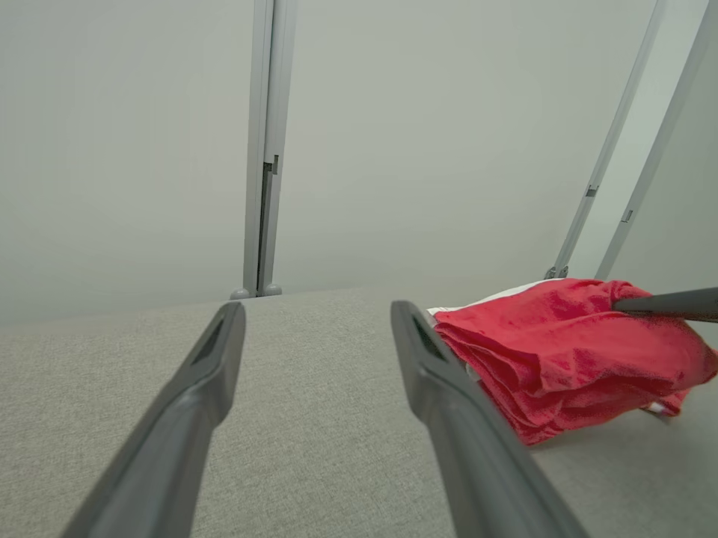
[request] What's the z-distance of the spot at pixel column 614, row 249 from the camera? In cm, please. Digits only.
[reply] 112.9
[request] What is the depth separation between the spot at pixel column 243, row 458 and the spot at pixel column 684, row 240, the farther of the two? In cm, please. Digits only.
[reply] 74.7
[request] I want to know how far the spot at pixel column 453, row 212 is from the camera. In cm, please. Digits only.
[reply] 94.6
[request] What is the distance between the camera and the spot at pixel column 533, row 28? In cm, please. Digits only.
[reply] 85.4
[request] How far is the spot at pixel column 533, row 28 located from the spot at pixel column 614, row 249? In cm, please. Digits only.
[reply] 65.9
